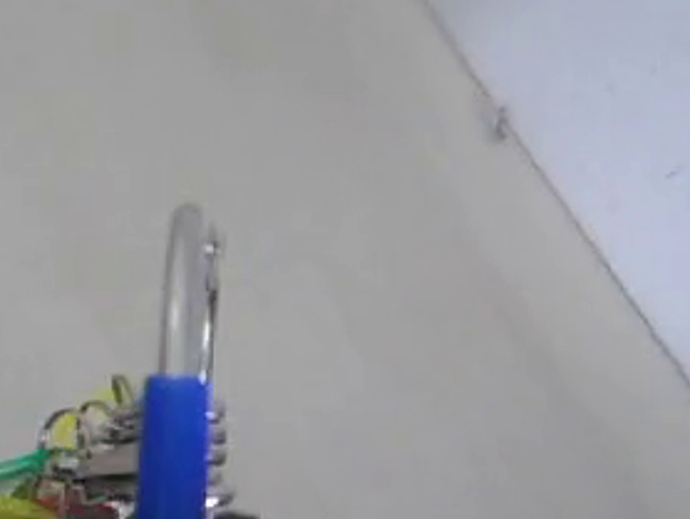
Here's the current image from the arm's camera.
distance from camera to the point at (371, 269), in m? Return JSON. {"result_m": 0.425}
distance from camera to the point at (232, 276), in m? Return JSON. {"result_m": 0.396}
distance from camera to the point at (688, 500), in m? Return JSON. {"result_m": 0.445}
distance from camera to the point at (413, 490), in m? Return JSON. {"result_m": 0.392}
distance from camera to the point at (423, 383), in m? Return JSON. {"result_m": 0.413}
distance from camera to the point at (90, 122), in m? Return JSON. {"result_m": 0.396}
